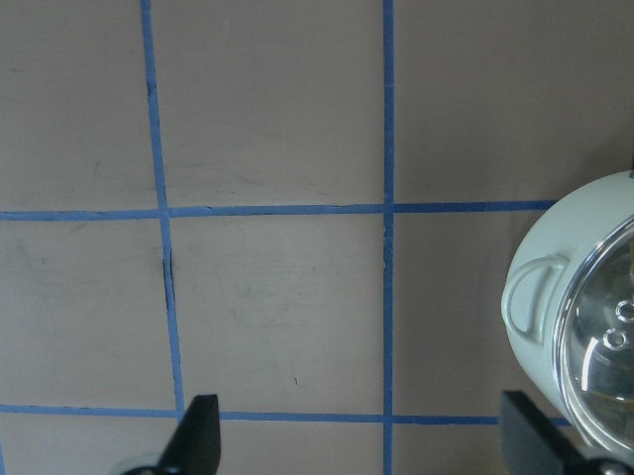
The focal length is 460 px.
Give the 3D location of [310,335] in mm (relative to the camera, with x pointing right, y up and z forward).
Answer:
(-12, -109, 503)

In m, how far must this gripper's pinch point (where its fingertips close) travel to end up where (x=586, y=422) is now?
0.302

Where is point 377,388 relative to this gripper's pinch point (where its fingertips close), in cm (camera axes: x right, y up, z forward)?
(5.1, -11.0, 34.6)

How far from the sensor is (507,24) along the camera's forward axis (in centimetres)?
43.0

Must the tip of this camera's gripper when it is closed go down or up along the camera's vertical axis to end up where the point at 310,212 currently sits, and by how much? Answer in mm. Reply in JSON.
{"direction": "up", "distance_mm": 84}

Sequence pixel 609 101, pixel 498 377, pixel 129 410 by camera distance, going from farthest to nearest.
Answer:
pixel 129 410 → pixel 498 377 → pixel 609 101

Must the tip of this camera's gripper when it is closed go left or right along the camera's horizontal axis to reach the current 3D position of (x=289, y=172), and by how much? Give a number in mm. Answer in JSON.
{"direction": "left", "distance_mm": 44}

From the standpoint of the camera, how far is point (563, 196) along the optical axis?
1.486ft

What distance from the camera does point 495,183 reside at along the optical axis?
457mm

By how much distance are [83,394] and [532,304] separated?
1.644 ft

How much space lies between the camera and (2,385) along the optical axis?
0.549m

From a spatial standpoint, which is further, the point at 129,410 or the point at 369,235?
the point at 129,410

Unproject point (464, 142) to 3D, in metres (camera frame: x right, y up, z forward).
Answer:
(0.141, 0.093, 0.453)

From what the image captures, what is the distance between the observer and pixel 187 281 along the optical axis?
0.504m

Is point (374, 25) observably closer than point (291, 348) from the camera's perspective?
Yes

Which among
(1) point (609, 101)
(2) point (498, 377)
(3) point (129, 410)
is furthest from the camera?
(3) point (129, 410)

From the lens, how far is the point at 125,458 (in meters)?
0.552

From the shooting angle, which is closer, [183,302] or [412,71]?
[412,71]

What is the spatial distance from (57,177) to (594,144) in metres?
0.553

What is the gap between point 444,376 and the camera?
49.8cm

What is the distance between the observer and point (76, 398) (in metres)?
0.543

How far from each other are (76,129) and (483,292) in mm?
461

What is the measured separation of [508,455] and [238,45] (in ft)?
1.412

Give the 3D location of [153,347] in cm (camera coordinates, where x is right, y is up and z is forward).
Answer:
(-19.2, -12.7, 52.2)

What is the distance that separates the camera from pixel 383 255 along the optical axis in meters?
0.480

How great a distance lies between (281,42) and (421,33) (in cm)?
13.5

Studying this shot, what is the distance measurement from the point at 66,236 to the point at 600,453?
0.558 meters
